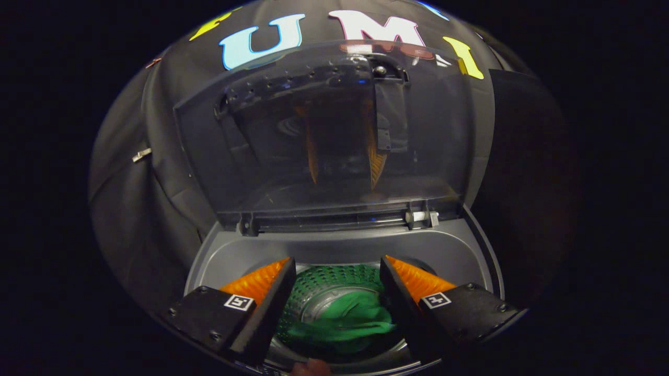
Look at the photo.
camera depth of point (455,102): 0.123 m.
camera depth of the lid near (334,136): 0.156 m.
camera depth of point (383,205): 0.203 m.
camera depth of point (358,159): 0.171 m.
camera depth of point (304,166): 0.177 m.
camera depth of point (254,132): 0.152 m.
